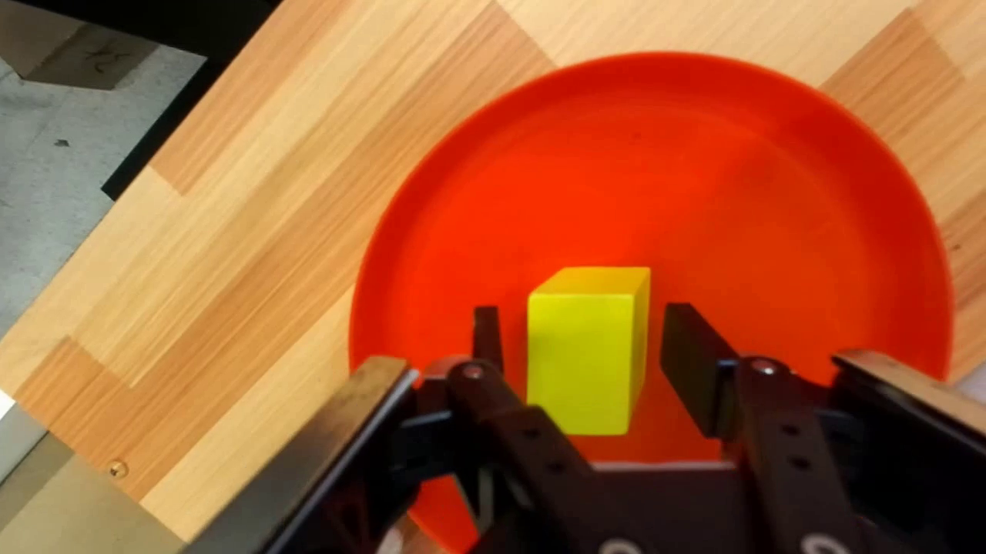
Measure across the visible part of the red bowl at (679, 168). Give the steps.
Real span ~ 17.2 cm
Opposite edges: (369, 243), (949, 270)
Span in pixels = sqrt((949 - 369)**2 + (270 - 243)**2) = 581 px
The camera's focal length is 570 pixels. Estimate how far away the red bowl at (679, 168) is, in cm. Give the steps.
Depth = focal length * real span / span in pixels = 570 * 17.2 / 581 = 16.9 cm
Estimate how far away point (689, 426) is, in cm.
19.8
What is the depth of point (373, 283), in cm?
18.2
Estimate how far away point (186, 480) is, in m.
0.217
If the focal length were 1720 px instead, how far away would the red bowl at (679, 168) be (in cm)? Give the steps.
Depth = focal length * real span / span in pixels = 1720 * 17.2 / 581 = 50.9 cm
